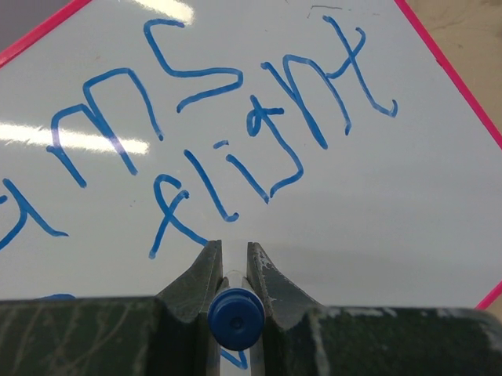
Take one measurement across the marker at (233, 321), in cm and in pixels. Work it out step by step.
Actual size: about 1.4 cm
Edge pixels: (222, 345), (251, 287)
Apparent size = sqrt((251 - 222)^2 + (345 - 287)^2) = 65 px
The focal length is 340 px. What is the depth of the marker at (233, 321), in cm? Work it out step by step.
Depth = focal length * actual size / apparent size = 340 * 1.4 / 65 = 7.3 cm
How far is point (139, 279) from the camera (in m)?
0.187
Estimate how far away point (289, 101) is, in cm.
19.7
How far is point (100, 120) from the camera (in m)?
0.182
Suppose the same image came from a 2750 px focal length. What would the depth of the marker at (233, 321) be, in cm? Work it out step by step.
Depth = focal length * actual size / apparent size = 2750 * 1.4 / 65 = 59.2 cm
